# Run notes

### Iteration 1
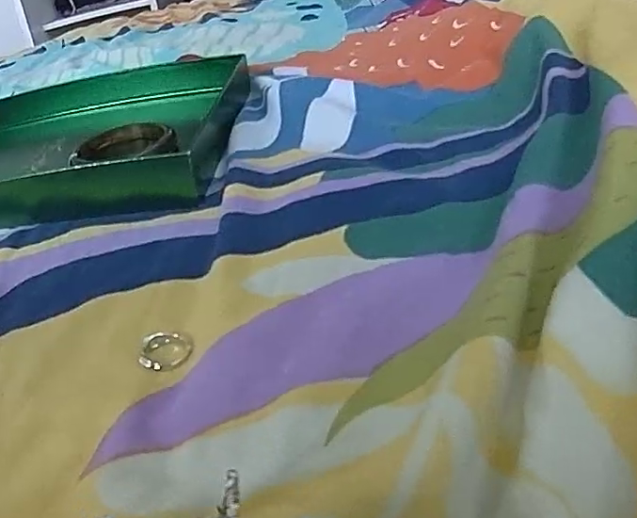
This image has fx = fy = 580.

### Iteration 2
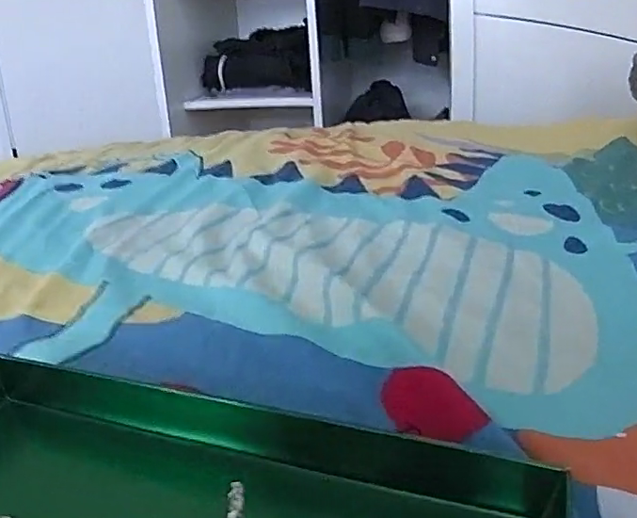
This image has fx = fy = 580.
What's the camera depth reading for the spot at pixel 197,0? 1513 millimetres
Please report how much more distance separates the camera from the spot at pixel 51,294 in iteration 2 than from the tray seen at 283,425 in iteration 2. 172 millimetres
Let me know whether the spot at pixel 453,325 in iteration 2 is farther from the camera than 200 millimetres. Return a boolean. True
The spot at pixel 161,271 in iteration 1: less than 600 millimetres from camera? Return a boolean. True
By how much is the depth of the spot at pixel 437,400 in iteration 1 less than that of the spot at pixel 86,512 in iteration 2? 48 millimetres
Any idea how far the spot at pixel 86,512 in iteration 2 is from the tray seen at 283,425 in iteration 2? 97 millimetres
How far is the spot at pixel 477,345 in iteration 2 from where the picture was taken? 327 millimetres
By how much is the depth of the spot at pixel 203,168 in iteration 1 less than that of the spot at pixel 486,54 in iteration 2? 879 millimetres
